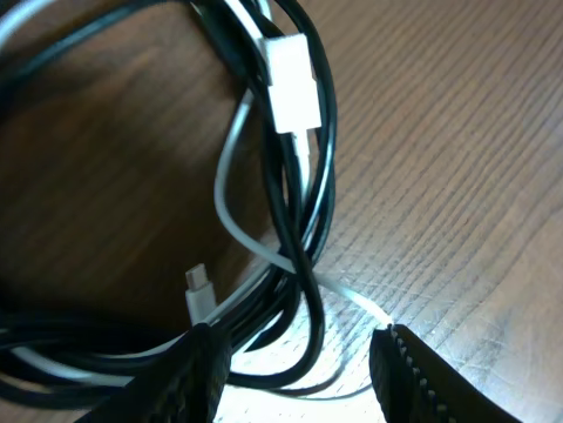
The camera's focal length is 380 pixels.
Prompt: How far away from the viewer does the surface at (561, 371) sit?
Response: Approximately 18.1 centimetres.

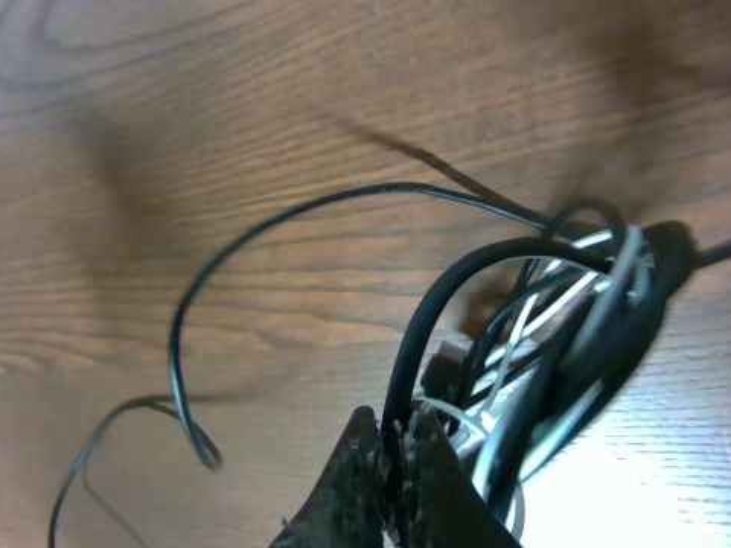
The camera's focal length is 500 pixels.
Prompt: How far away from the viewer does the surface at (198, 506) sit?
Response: Approximately 35.8 centimetres.

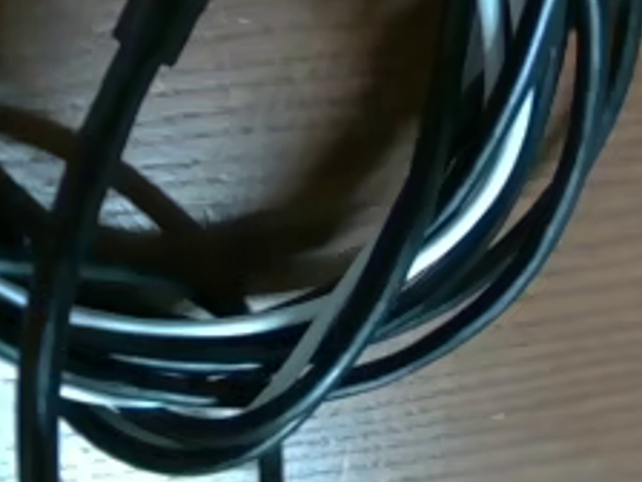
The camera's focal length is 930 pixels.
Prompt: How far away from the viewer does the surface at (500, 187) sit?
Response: Approximately 13.2 centimetres.

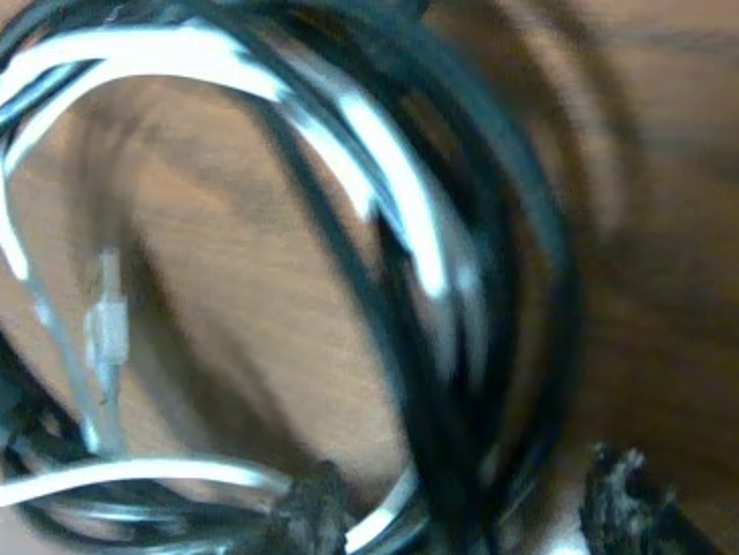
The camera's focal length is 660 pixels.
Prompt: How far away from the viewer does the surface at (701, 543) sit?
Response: Approximately 6.3 centimetres.

